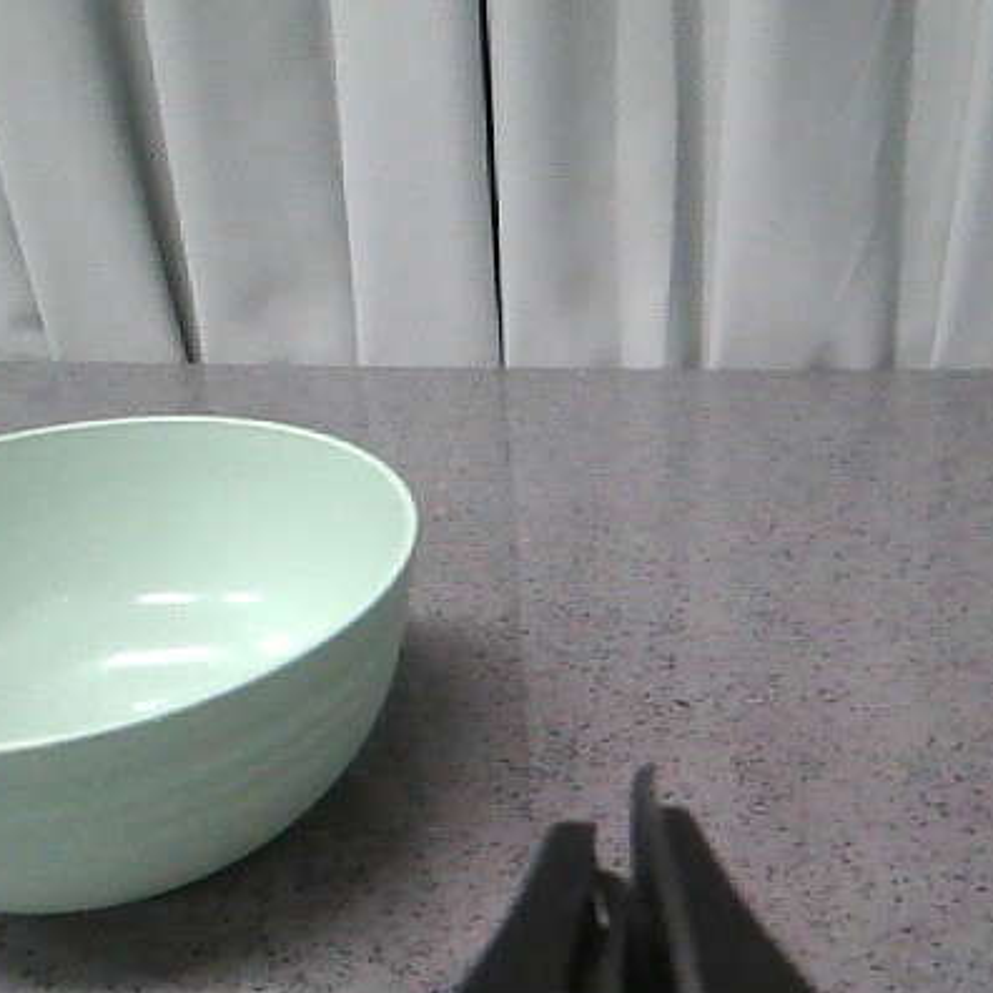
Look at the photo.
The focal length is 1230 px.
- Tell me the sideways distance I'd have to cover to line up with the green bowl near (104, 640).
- Left 19 centimetres
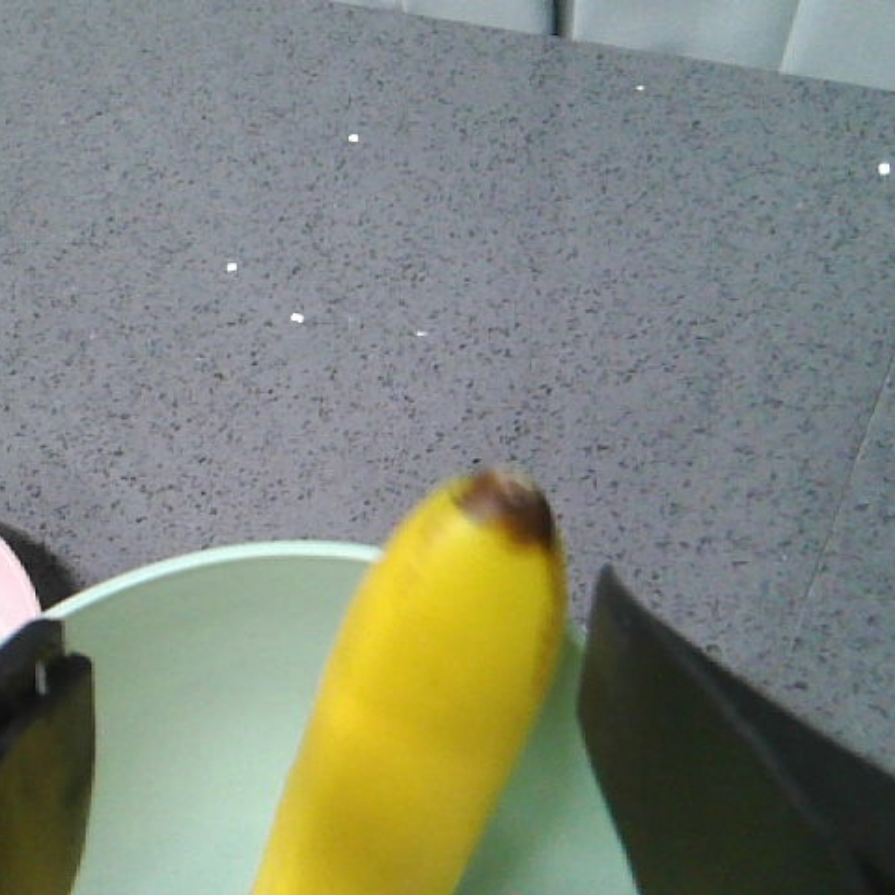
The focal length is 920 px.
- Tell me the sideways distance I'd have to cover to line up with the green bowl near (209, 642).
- Left 3 centimetres
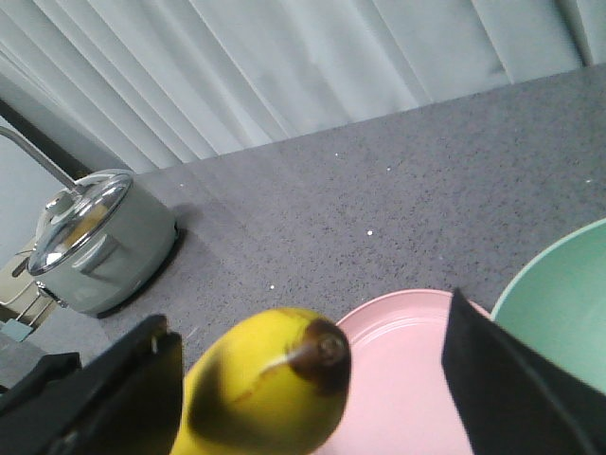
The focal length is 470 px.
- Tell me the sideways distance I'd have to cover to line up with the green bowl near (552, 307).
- Right 15 centimetres
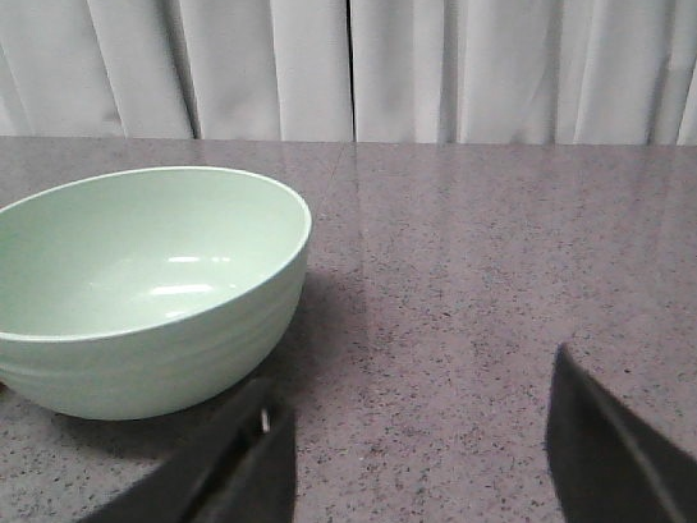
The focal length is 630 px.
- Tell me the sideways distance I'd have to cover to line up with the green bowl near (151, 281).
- Left 19 centimetres
